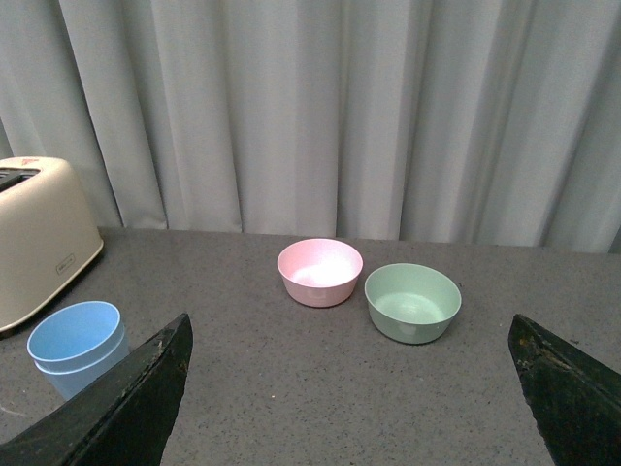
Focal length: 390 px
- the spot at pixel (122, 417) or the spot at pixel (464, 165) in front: the spot at pixel (122, 417)
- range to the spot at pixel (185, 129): 59.5 cm
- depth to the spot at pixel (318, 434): 37.2 cm
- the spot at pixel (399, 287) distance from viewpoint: 54.2 cm
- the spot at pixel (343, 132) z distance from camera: 61.7 cm
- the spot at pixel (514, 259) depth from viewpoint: 63.9 cm
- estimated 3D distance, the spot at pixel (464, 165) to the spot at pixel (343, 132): 20.1 cm
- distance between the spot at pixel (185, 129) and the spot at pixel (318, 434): 46.7 cm
